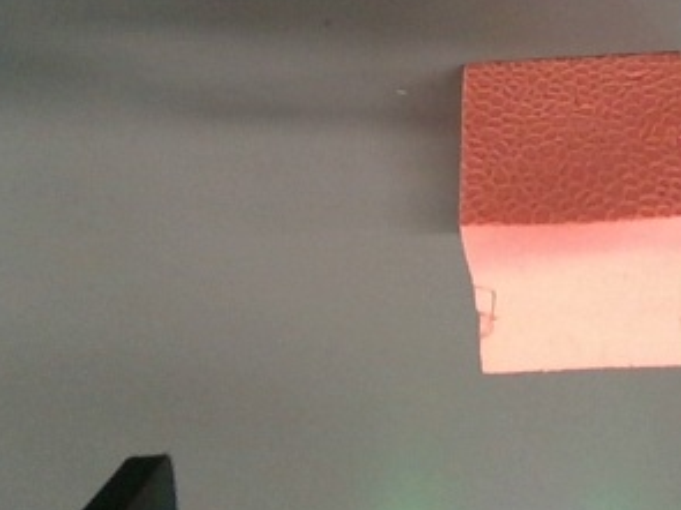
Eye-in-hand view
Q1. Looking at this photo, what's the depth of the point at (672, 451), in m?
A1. Somewhere near 0.380 meters.

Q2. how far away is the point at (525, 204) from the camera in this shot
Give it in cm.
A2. About 20.3 centimeters from the camera.

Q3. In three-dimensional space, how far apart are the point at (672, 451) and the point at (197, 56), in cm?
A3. 26.5 centimeters or so.

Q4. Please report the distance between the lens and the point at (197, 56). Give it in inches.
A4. Looks like 9.7 inches.

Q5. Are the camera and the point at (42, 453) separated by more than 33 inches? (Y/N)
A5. N

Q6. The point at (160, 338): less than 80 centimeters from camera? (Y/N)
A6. Y

